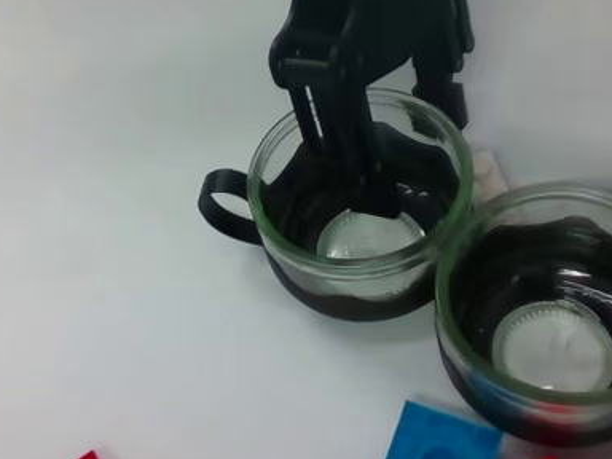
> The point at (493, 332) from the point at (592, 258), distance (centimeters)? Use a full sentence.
The segment joining the point at (493, 332) and the point at (592, 258) has a length of 4.1 centimeters.
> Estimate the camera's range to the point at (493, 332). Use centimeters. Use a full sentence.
The z-distance from the camera to the point at (493, 332) is 33.4 centimeters.
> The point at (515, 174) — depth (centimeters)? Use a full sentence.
Measured from the camera, the point at (515, 174) is 37.0 centimeters away.
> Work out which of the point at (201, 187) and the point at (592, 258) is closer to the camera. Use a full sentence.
For the point at (201, 187) versus the point at (592, 258), closer to the camera is the point at (592, 258).
